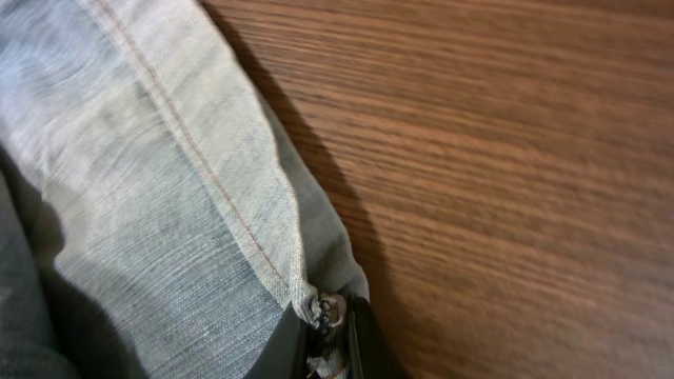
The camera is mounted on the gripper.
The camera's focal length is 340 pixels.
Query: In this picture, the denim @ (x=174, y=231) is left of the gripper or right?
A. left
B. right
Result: A
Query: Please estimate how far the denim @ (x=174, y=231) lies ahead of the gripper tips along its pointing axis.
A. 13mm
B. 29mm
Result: B
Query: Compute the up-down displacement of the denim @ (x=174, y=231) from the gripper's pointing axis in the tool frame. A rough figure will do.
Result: 9mm up.
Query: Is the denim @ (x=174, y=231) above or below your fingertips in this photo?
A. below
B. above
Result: B
